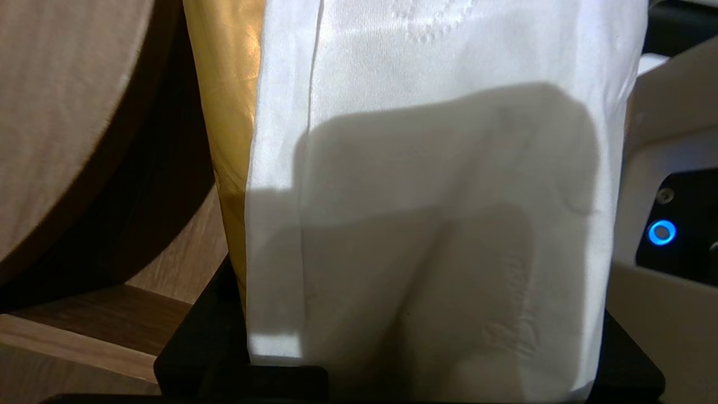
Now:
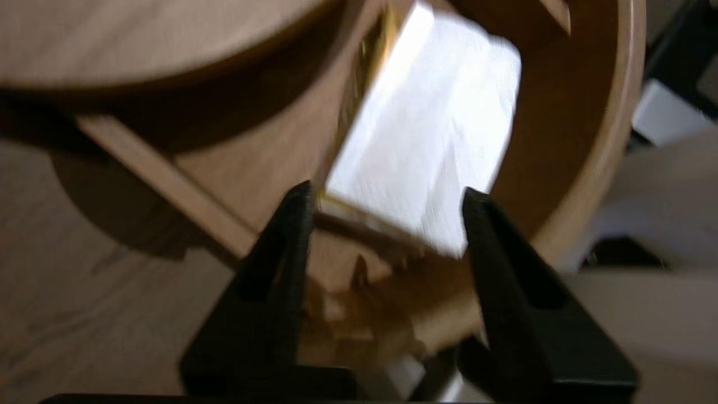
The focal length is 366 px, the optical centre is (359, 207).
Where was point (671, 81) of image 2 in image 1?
out of view
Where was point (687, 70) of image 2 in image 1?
out of view
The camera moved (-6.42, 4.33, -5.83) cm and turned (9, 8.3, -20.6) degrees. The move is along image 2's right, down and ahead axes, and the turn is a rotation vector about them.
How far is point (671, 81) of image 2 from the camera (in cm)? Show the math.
Same point in image 1: out of view, so can't triangulate
Depth by eye ≈ 33.0 cm
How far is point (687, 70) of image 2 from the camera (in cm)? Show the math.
Same point in image 1: out of view, so can't triangulate
Depth by eye ≈ 33.4 cm
